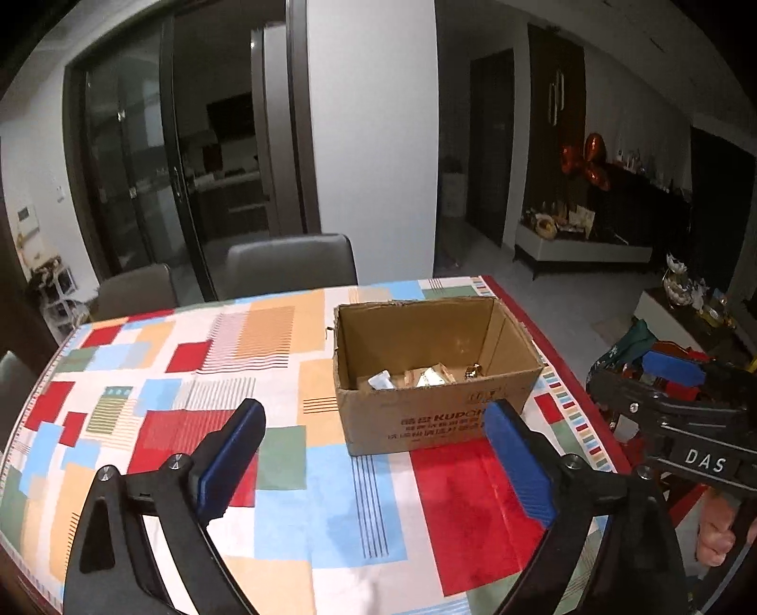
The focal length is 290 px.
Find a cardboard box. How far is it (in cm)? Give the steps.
Location: (455, 331)
Opposite edges: (432, 300), (444, 444)
Span in the image = sqrt((444 - 432)**2 + (444 - 300)**2) = 144 px
Real span ~ 19.5 cm
Distance = focal length * real span / span in the image = 290 * 19.5 / 144 = 39.3 cm
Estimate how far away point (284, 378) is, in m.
0.487
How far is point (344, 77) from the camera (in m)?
0.944
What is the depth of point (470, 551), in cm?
24.9
